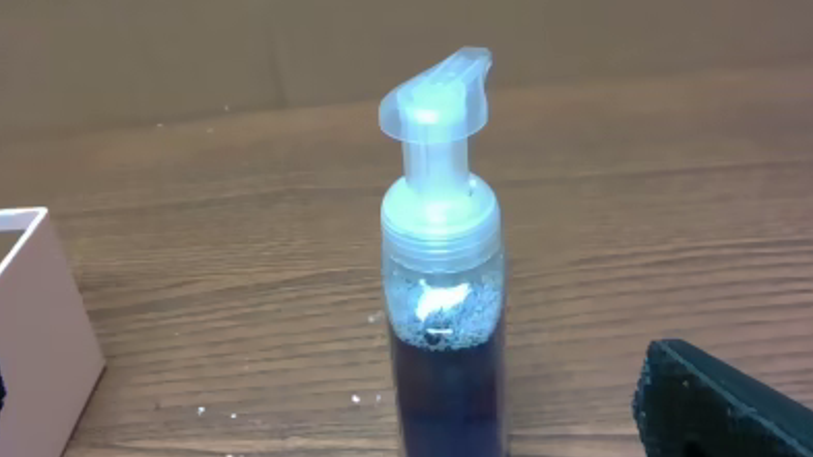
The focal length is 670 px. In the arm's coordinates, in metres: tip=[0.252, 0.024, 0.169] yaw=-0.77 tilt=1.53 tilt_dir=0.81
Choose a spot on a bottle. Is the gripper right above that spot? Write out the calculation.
Bottle: at (445, 267)
Spot straight below the gripper: below the image
Gap right in the image ≈ 0.034 m
Gap up in the image ≈ 0.110 m
Image right, in the arm's axes = (cos(yaw), sin(yaw)) = (cos(-0.77), sin(-0.77)) = (0.718, -0.696)
Image up, in the arm's axes = (-sin(yaw), cos(yaw)) = (0.696, 0.718)
Move = gap right × image right + gap up × image up = 0.034 × (0.718, -0.696) + 0.110 × (0.696, 0.718) = (0.101, 0.055) m
New position = tip + move = (0.252, 0.024) + (0.101, 0.055) = (0.353, 0.079) m
Length of the move = √(0.101² + 0.055²) = 0.115 m
Lined up (within 0.02 m)? 0.115 ≥ 0.02, so no
